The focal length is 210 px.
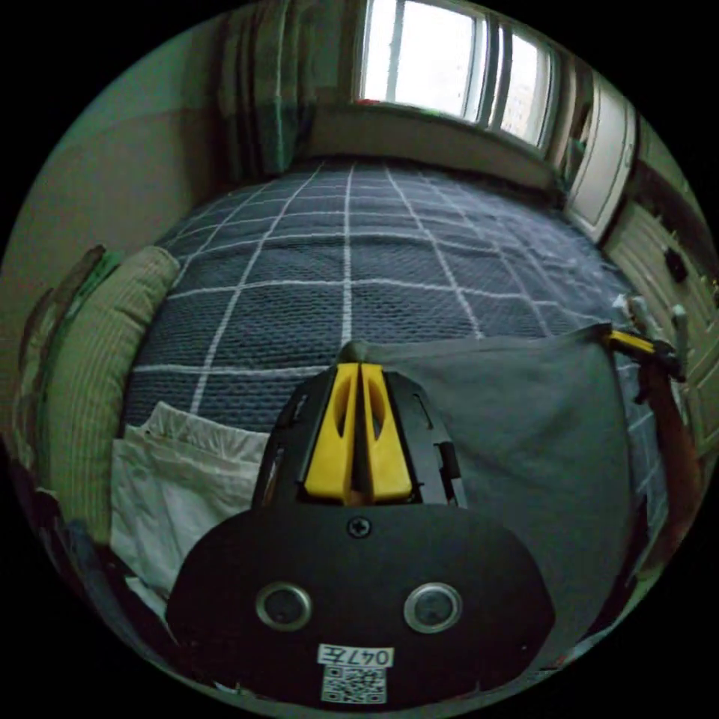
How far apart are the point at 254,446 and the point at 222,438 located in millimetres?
34

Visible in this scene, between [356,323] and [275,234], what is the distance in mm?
364

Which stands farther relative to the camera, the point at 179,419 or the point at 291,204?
the point at 291,204

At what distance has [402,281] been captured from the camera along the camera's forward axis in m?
0.356

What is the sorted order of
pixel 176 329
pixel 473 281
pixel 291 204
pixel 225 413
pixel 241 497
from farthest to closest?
pixel 291 204, pixel 473 281, pixel 176 329, pixel 225 413, pixel 241 497

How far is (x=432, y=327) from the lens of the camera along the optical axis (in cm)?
30.3

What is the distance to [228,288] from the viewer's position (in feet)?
1.100

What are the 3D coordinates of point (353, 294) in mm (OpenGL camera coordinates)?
(-14, 115, -333)

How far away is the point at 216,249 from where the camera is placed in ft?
1.361

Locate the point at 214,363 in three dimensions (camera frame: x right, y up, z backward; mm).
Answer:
(-207, 3, -254)

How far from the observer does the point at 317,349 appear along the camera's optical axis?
0.272 meters

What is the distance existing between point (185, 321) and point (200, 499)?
0.297 m

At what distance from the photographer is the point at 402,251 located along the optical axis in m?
0.412

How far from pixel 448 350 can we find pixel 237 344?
0.305 meters

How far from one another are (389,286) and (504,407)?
0.857 feet

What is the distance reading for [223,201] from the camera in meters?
0.646

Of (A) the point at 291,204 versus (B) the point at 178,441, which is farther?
(A) the point at 291,204

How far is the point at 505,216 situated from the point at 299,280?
1.023m

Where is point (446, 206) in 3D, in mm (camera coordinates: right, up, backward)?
(316, 600, -626)

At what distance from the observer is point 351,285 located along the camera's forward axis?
1.128 feet

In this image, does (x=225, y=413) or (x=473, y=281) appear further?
(x=473, y=281)

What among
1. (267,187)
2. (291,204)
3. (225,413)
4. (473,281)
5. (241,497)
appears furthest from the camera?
(267,187)

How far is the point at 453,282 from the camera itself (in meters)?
0.367
